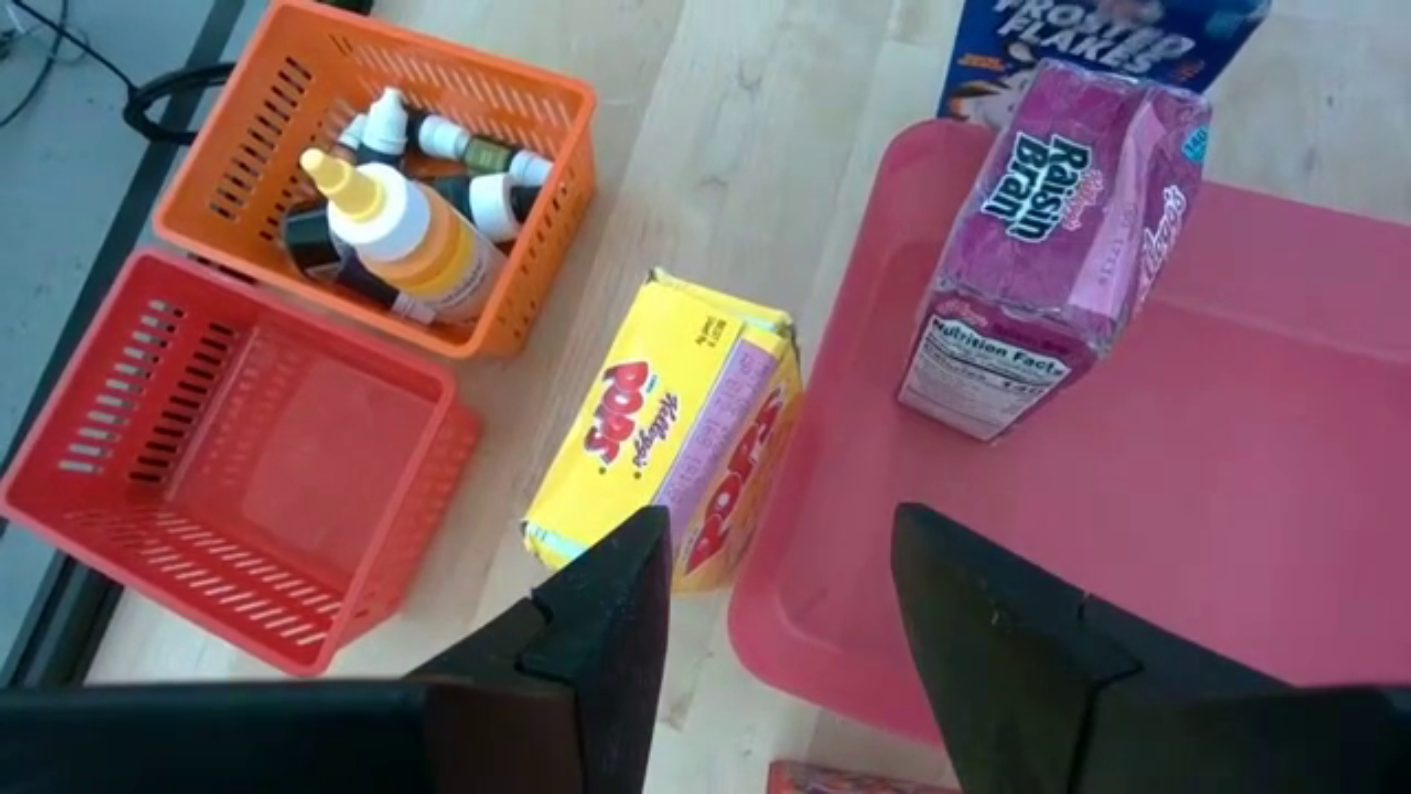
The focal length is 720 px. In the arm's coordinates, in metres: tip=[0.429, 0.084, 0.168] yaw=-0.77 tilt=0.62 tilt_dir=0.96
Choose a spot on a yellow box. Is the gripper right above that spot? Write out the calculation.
Yellow box: pixel (666, 455)
Spot straight below the gripper: (792, 568)
Gap right in the image ~ -0.025 m
Gap up in the image ~ 0.020 m
Image right, in the arm's axes = (cos(yaw), sin(yaw)) = (cos(-0.77), sin(-0.77)) = (0.718, -0.696)
Image up, in the arm's axes = (-sin(yaw), cos(yaw)) = (0.696, 0.718)
Move = gap right * image right + gap up * image up = -0.025 * (0.718, -0.696) + 0.020 * (0.696, 0.718) = (-0.004, 0.032) m
Goal = tip + move = (0.429, 0.084) + (-0.004, 0.032) = (0.425, 0.116) m
Distance to move = sqrt((-0.004)**2 + 0.032**2) = 0.032 m
Lined up (within 0.02 m)? 0.032 >= 0.02, so no
